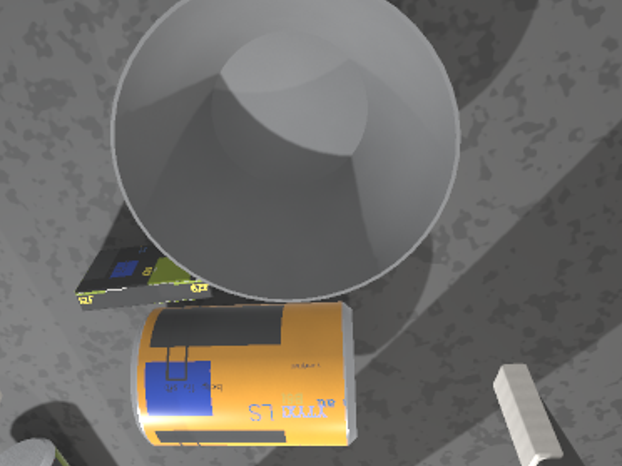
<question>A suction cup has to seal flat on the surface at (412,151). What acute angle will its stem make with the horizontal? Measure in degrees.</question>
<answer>28</answer>
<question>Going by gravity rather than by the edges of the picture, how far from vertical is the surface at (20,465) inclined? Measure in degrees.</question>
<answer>0</answer>
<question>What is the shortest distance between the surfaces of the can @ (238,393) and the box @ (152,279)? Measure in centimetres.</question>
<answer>1.3</answer>
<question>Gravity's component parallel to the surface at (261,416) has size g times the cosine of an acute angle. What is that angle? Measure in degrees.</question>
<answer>83</answer>
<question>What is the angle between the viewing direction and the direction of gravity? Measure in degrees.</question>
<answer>29</answer>
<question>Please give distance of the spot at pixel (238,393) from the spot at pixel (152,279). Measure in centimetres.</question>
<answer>6.9</answer>
